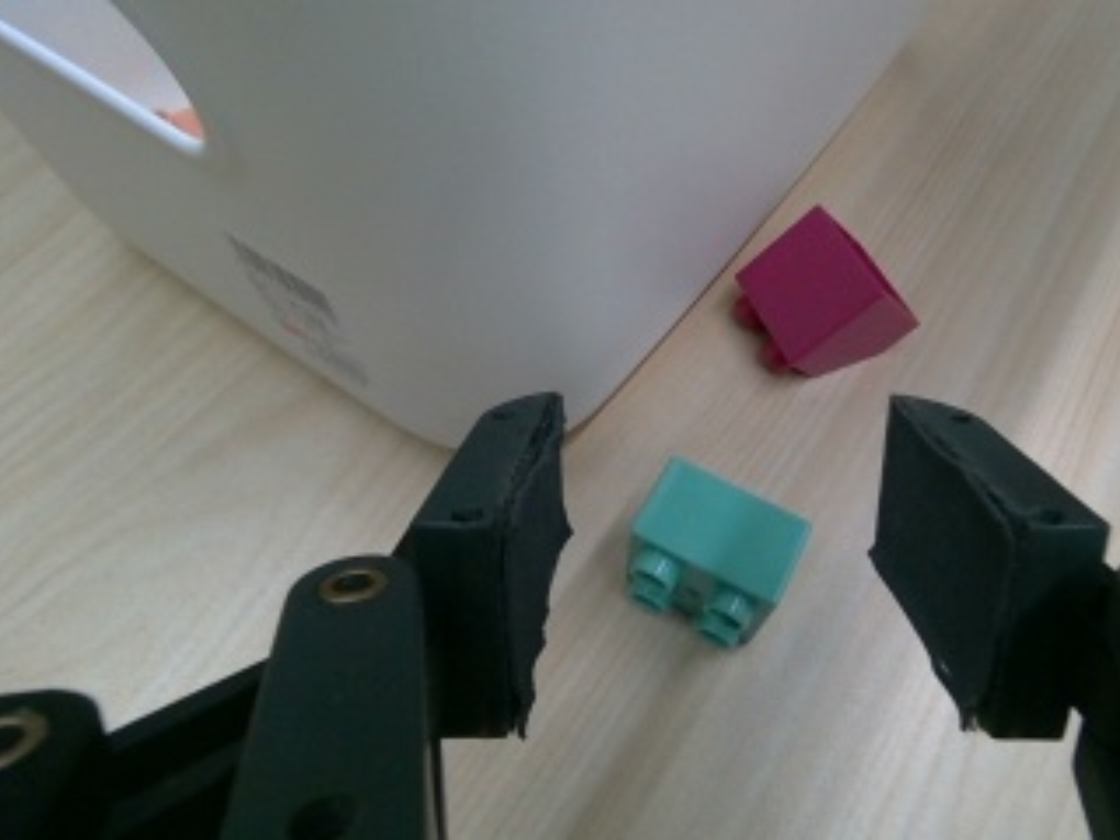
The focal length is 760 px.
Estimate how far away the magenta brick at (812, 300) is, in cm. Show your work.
Actual span ≈ 3.8 cm
Edge pixels: (770, 247), (859, 359)
Span in pixels = sqrt((859 - 770)^2 + (359 - 247)^2) = 143 px
Distance from the camera = focal length * actual span / span in pixels = 760 * 3.8 / 143 = 20.2 cm
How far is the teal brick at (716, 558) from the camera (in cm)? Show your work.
Actual span ≈ 3.1 cm
Edge pixels: (635, 518), (783, 591)
Span in pixels = sqrt((783 - 635)^2 + (591 - 518)^2) = 165 px
Distance from the camera = focal length * actual span / span in pixels = 760 * 3.1 / 165 = 14.3 cm
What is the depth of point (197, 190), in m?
0.127
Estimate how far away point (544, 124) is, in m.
0.100
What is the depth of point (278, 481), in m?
0.180
